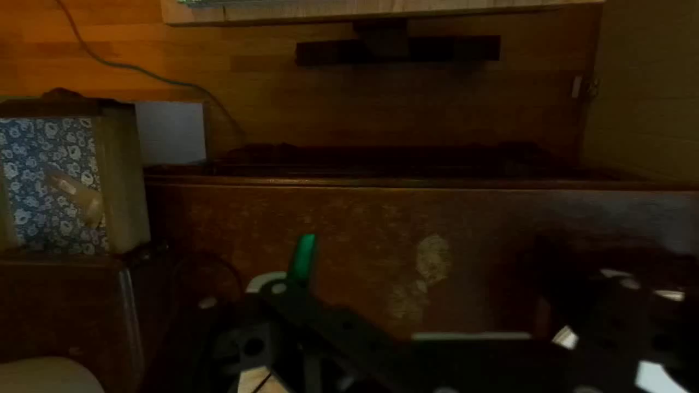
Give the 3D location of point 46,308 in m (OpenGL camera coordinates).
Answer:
(-0.429, -0.156, -0.565)

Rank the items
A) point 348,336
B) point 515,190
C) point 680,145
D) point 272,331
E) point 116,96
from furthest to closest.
point 116,96
point 680,145
point 515,190
point 272,331
point 348,336

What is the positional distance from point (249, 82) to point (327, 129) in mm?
331

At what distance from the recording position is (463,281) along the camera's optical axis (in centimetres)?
59.7

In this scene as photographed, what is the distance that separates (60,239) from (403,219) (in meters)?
0.537

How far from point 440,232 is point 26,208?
2.022 feet

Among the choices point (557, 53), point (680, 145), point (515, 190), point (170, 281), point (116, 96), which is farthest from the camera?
point (116, 96)

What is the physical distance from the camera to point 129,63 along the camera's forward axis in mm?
1506

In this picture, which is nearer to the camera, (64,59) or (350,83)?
(350,83)

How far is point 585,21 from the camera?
1.253m

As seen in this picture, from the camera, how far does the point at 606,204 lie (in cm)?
55.0

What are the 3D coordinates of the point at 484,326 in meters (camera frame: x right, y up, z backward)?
(0.202, -0.196, -0.610)

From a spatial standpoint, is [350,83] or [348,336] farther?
[350,83]

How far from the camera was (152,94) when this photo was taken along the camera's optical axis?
1.512 meters

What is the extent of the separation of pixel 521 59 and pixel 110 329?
1329mm

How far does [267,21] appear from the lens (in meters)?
0.591

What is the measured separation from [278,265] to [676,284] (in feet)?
1.879

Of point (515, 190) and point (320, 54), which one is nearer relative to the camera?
point (515, 190)

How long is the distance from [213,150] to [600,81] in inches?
52.34

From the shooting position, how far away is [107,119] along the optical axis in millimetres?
538

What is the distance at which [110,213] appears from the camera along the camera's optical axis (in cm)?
57.0

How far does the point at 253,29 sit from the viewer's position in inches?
55.86

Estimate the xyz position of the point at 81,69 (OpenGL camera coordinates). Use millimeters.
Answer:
(-1036, 496, -1538)
